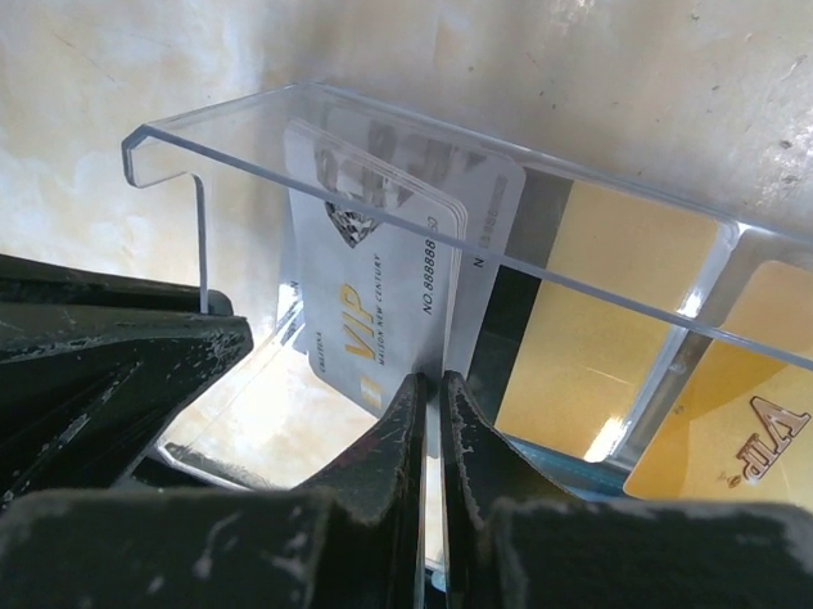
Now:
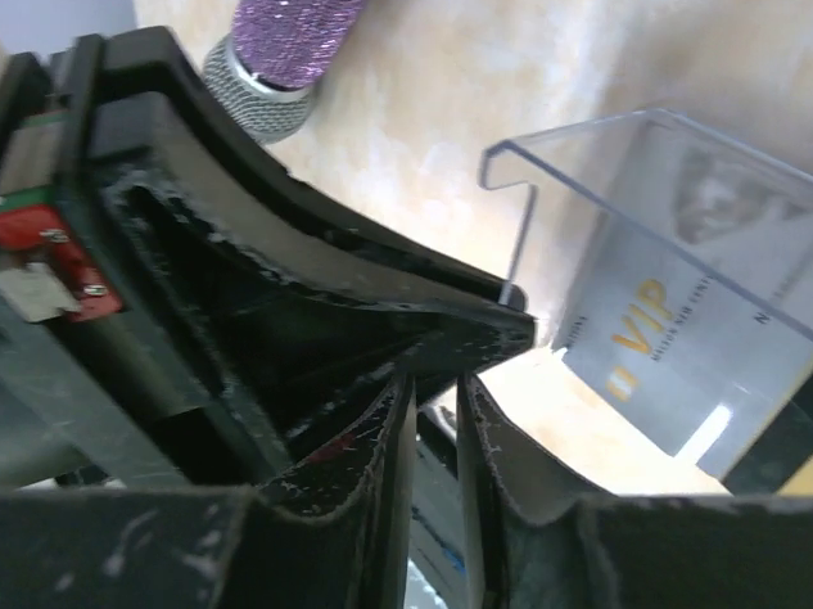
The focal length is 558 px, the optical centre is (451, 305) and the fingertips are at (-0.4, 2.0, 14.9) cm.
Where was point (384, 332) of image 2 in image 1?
[62, 381]
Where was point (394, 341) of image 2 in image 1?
[81, 388]
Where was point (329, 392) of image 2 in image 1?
[5, 478]
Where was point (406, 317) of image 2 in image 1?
[86, 357]
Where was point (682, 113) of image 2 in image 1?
[334, 85]
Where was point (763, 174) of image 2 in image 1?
[429, 131]
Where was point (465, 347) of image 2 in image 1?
[175, 370]
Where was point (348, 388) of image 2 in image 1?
[31, 465]
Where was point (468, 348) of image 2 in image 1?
[178, 371]
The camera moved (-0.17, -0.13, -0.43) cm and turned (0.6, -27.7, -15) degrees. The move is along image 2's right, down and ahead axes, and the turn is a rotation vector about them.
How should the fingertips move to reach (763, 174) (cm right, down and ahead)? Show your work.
Same point in image 1: (429, 131)
Lens distortion: small, but the point shifts too little to triangulate reliably
Depth by eye ≈ 13.7 cm
Right of the camera ≈ 7.8 cm
Down from the camera ≈ -3.3 cm
Offset = (right, down, depth) - fingertips = (7.8, -3.3, 13.7) - (-0.4, 2.0, 14.9) = (8.2, -5.3, -1.2) cm
Between the fingers? no
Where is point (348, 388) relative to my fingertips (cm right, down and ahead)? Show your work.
Same point in image 1: (31, 465)
Lens distortion: small
With the camera's turn undone = (31, 465) rotated by (-0.6, 27.7, 15) degrees = (337, 378)
Disparity in x = 337 - 348 = -11 px
Pixels from centre = 337 - 451 = -114 px
Depth = (focal length × move right - pixels from centre × move ahead) / disparity = (558 × (-0.17) - (-114) × (-0.43)) / (-11) = (-94.86 - 49.02) / (-11) = -143.88 / (-11) = 13.1 cm
Right of the camera = (x - centre x) × depth / focal length = (348 - 451) × 13.1 / 558 = -2.4 cm
Down from the camera = (y - centre y) × depth / focal length = (388 - 305) × 13.1 / 558 = 1.9 cm
Offset = (right, down, depth) - fingertips = (-2.4, 1.9, 13.1) - (-0.4, 2.0, 14.9) = (-2.0, -0.1, -1.8) cm
Between the fingers? maybe
